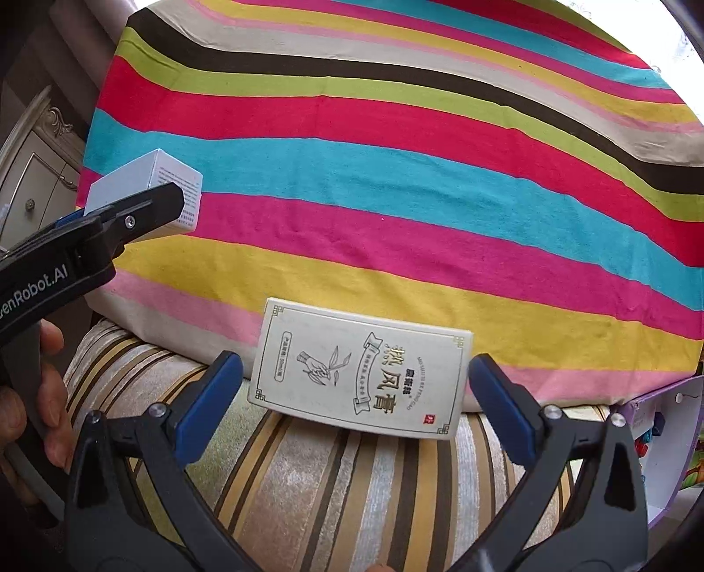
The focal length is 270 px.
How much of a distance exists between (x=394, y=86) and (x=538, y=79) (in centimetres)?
24.1

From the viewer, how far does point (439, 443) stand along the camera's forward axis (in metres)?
0.123

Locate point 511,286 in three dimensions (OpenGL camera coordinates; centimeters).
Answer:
(10.7, -0.9, -16.5)

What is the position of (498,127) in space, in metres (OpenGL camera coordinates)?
(0.139, 0.143, -0.212)

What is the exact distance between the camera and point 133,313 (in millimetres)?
168

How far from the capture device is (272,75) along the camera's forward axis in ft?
0.805

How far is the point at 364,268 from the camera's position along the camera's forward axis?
0.176m

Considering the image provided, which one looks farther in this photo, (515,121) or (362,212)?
(515,121)

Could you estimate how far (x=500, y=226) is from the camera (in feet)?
0.587

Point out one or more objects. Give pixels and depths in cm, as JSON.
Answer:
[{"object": "cream box", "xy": [361, 370], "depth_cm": 10.8}]

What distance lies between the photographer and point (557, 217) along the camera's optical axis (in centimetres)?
17.9

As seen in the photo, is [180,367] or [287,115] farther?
[287,115]

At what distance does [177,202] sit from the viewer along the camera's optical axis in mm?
106

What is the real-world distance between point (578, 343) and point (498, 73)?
0.335m

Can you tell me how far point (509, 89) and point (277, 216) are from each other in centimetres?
31.2

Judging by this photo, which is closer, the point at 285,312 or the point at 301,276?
the point at 285,312

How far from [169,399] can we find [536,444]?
0.181 metres

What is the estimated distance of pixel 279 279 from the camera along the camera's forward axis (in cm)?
17.7
